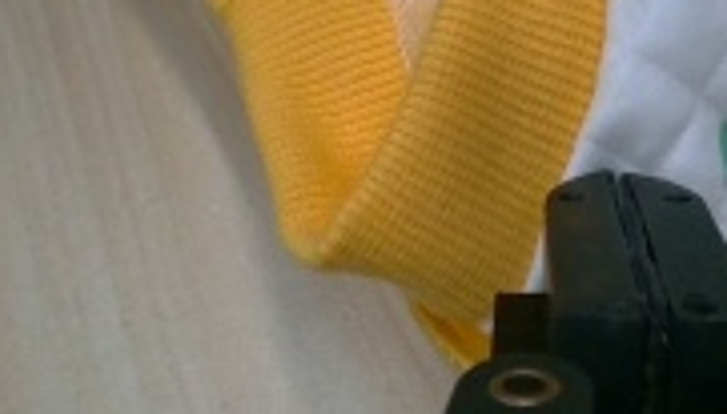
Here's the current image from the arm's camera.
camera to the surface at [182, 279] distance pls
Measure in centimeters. approximately 13.8 centimeters
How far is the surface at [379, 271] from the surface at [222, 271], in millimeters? approximately 50 millimeters
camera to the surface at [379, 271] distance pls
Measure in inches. approximately 3.6 inches
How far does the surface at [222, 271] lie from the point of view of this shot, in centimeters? approximately 13.6 centimeters
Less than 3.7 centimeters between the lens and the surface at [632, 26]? no
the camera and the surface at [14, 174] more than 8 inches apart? no
